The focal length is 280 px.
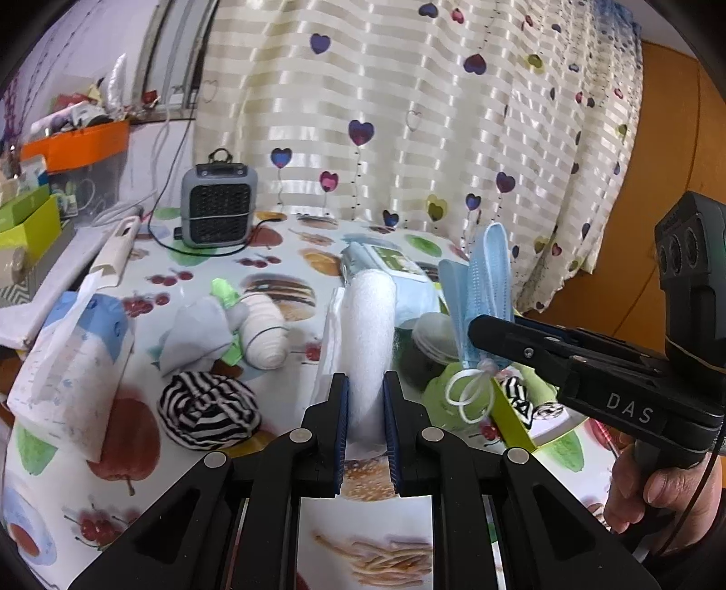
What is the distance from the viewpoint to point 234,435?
0.178m

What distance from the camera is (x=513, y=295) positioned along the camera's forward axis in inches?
39.50

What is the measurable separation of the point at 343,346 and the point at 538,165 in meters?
0.899

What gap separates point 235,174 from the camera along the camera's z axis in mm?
335

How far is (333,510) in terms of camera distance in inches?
6.59

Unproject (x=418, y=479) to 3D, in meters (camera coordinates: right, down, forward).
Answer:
(0.016, 0.047, 0.066)

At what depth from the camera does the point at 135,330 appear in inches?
9.17

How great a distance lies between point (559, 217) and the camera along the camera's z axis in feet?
2.617

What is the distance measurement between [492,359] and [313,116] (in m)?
0.587

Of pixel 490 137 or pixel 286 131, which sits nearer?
pixel 286 131

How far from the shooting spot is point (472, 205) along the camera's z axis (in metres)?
0.665

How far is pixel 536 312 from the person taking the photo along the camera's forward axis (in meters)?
1.029

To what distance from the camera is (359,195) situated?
2.162 feet

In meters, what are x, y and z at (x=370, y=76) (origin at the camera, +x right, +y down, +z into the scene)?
(0.019, -0.513, 0.460)

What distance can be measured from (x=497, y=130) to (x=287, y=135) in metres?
0.507

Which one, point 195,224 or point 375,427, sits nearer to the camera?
point 375,427

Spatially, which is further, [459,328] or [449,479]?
[459,328]

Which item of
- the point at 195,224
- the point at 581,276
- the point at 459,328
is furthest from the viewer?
the point at 581,276

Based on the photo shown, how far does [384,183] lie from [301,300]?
0.436 meters

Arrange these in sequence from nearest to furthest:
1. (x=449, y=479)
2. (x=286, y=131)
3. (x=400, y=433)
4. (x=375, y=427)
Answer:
(x=449, y=479) < (x=400, y=433) < (x=375, y=427) < (x=286, y=131)

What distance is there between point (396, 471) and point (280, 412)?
0.179 metres

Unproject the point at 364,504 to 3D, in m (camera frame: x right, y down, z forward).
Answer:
(0.001, 0.150, 0.177)

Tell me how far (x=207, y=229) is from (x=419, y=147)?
0.510 meters
